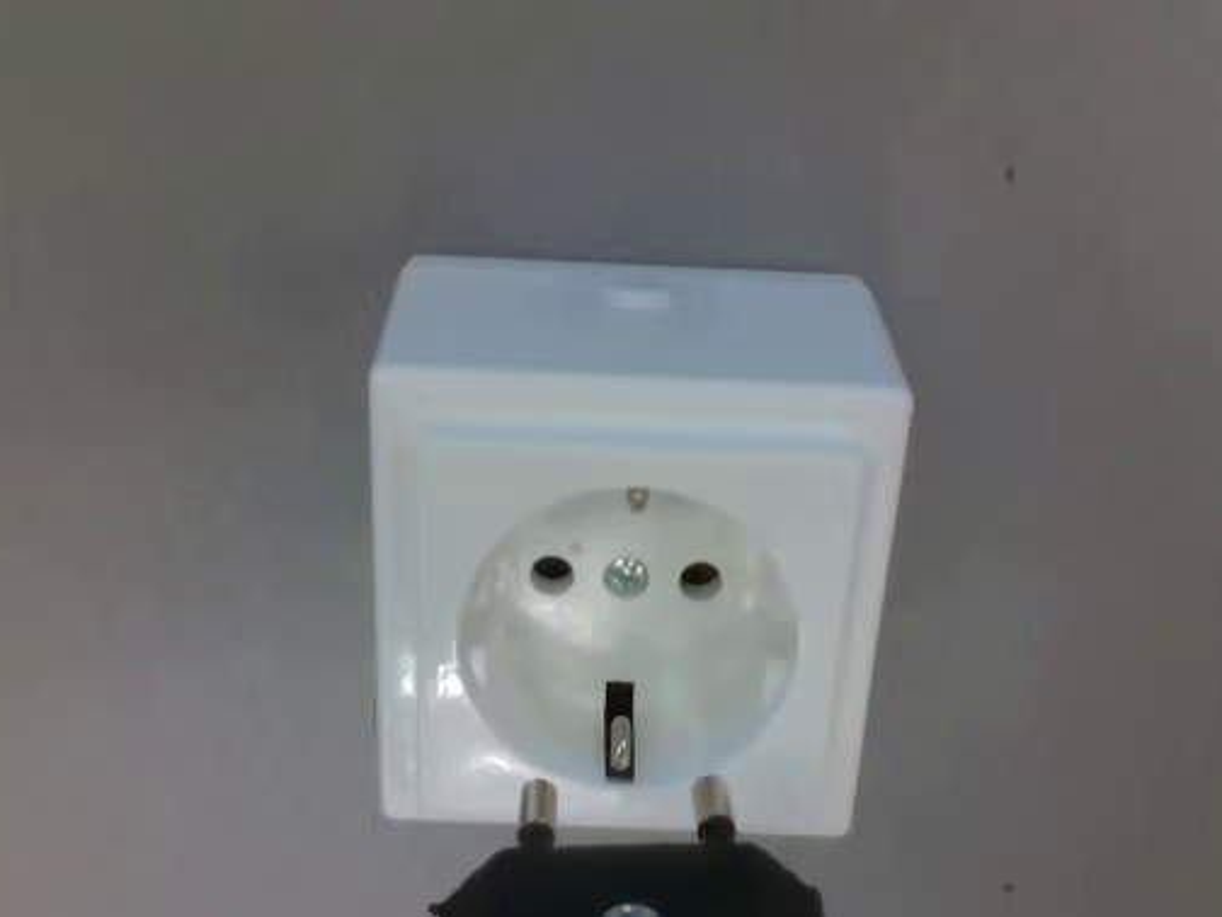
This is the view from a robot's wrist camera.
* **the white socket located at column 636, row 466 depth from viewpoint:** 158 mm
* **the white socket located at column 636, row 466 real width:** 57 mm
